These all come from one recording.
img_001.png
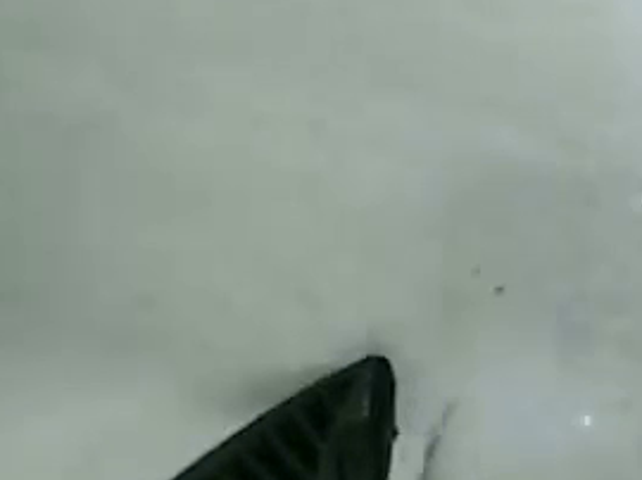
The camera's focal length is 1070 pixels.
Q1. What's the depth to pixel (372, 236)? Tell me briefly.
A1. The photo places pixel (372, 236) at a depth of 13.4 centimeters.

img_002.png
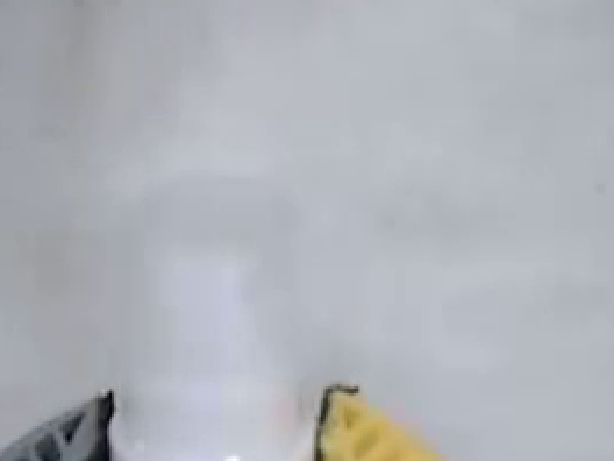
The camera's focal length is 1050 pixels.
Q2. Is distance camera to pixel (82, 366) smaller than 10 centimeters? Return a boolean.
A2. False

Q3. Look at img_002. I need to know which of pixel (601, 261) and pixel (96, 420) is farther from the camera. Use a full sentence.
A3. Between pixel (601, 261) and pixel (96, 420), the greater distance from the camera belongs to pixel (601, 261).

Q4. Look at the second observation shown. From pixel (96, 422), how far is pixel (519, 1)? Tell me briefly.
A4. Pixel (96, 422) and pixel (519, 1) are 7.7 centimeters apart.

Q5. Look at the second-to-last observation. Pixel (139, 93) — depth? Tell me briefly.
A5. Pixel (139, 93) appears at a camera distance of 13.5 centimeters.

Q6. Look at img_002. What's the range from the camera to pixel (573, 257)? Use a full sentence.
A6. Seen from the camera, pixel (573, 257) lies at a depth of 14.4 centimeters.

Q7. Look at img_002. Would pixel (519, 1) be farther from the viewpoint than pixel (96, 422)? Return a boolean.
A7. True

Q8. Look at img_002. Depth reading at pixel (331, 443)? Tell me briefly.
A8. Pixel (331, 443) is at a depth of 12.2 centimeters.

